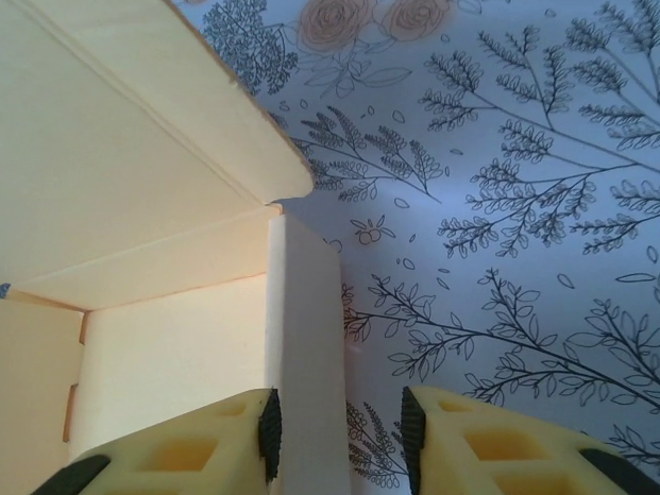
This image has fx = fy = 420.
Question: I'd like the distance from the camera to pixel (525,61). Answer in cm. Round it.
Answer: 15 cm from the camera.

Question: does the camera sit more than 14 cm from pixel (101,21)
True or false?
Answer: False

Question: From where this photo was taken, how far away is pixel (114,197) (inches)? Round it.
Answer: Looks like 5 in.

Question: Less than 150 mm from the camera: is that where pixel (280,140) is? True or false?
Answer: True

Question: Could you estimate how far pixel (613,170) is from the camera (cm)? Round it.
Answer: That's 13 cm.

